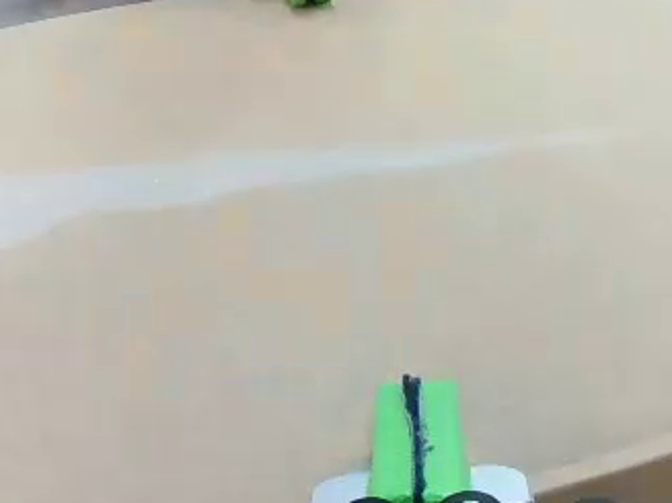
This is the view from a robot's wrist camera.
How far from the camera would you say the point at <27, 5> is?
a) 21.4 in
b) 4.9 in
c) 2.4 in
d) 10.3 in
a
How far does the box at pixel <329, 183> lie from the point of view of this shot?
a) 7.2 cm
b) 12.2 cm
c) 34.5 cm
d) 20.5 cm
d
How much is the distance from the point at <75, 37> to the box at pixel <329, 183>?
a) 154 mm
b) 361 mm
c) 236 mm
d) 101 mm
a
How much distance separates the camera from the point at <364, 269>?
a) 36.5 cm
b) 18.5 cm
b
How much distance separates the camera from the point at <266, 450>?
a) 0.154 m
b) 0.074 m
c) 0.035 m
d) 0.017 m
a
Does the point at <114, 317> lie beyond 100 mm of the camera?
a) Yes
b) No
a
